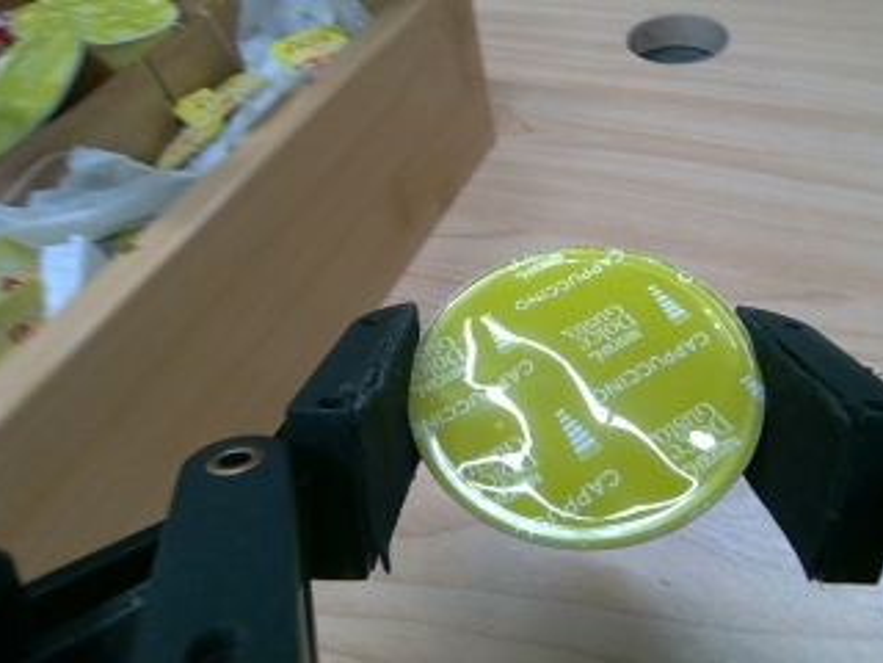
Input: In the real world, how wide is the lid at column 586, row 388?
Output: 4.7 centimetres.
